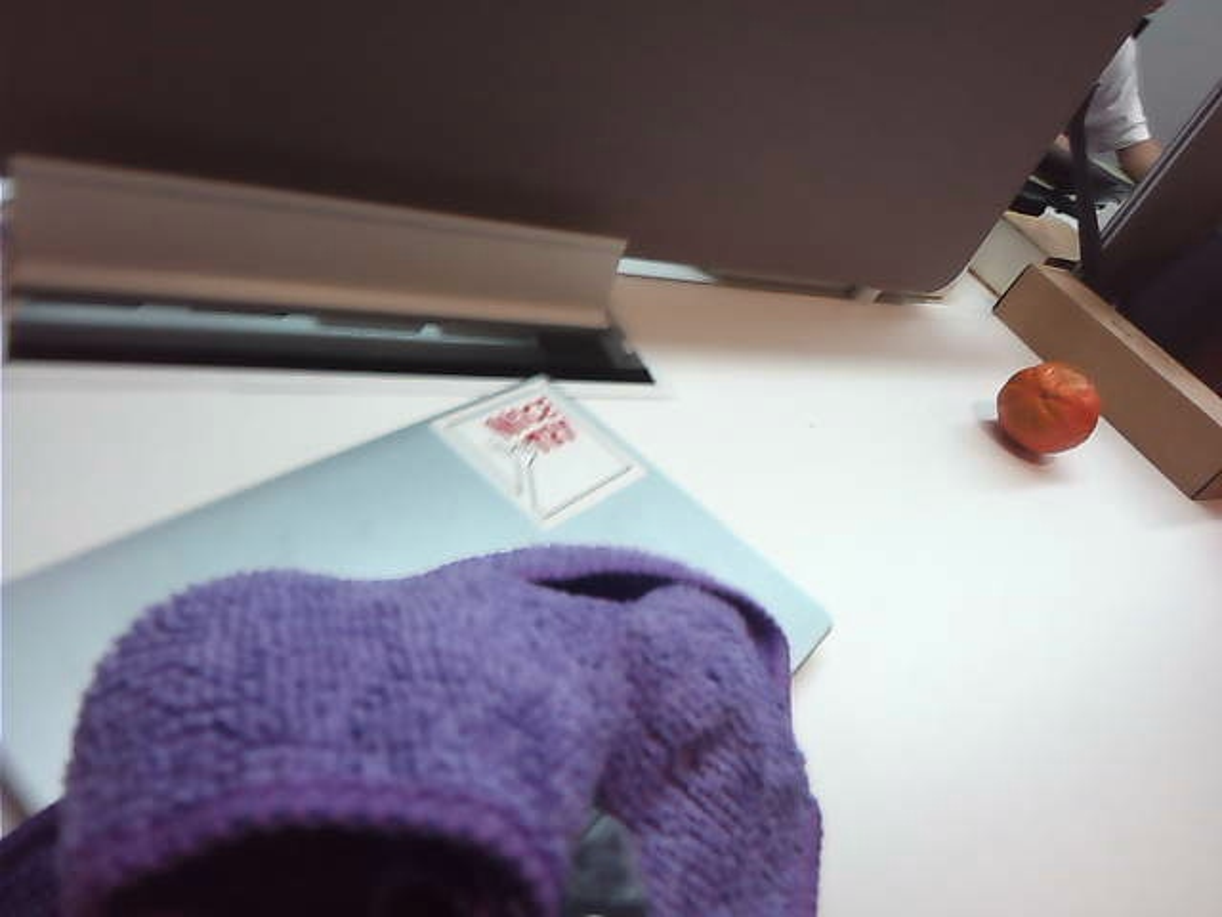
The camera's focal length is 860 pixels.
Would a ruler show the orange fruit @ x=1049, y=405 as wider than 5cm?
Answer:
Yes.
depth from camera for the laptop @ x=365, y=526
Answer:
39.1cm from the camera.
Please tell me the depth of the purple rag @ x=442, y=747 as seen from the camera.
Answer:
The depth is 9.0cm.
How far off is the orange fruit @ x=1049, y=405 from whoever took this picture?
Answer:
70.7cm from the camera.
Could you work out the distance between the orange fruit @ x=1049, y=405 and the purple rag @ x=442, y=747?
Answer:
That's roughly 71.9cm.
